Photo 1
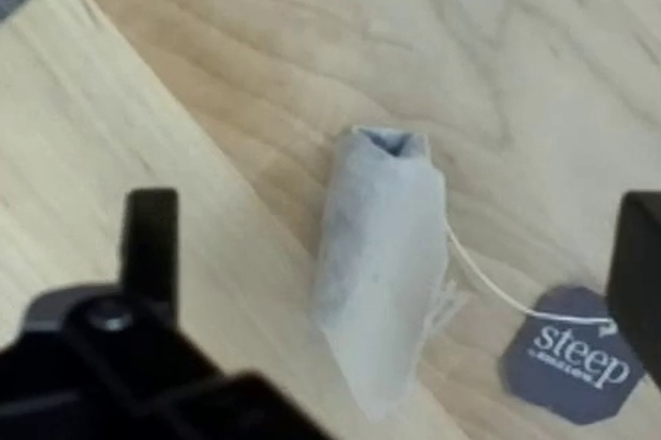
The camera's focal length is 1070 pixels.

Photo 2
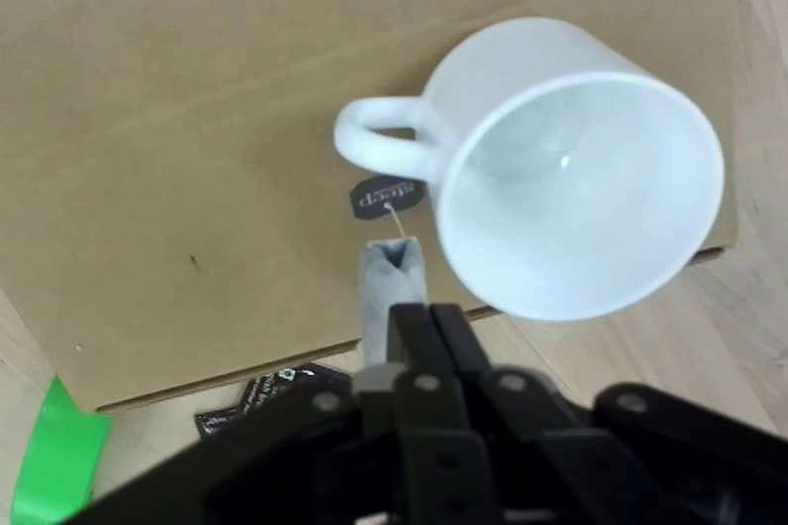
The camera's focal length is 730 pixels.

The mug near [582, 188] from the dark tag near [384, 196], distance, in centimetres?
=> About 7.9 cm
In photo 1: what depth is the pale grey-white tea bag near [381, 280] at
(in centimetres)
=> About 19.5 cm
